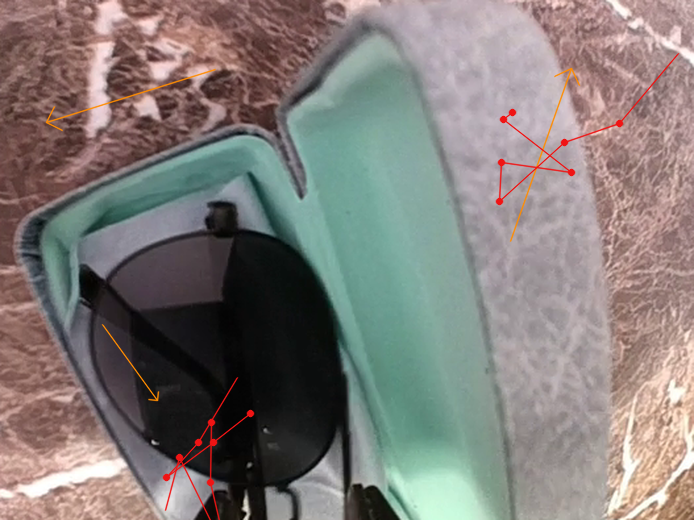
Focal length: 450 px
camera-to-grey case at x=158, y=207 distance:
10.9 cm
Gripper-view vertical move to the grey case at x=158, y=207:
Up
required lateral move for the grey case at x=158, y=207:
Left
